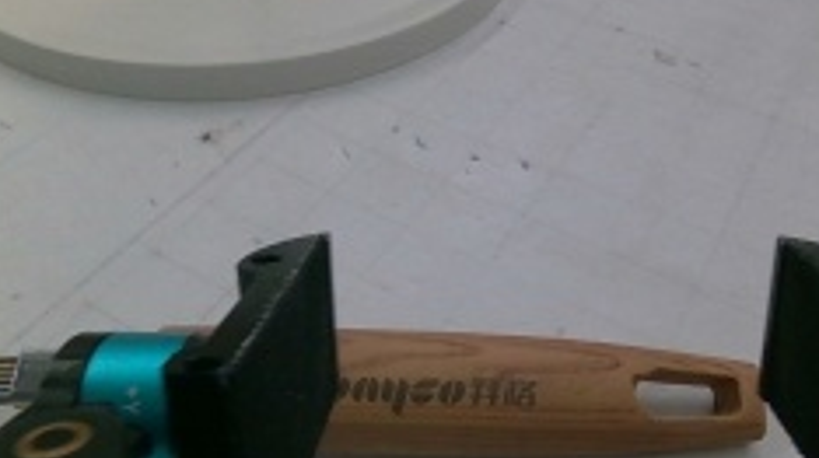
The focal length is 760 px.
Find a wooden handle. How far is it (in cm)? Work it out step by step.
Pixel: (449, 396)
Edges: (543, 454), (547, 339)
Size in pixels = sqrt((547 - 543)^2 + (454 - 339)^2) = 115 px
Physical size: about 2.2 cm
Depth = focal length * physical size / size in pixels = 760 * 2.2 / 115 = 14.5 cm
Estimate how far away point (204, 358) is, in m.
0.074
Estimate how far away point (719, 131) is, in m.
0.228
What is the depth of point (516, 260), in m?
0.188
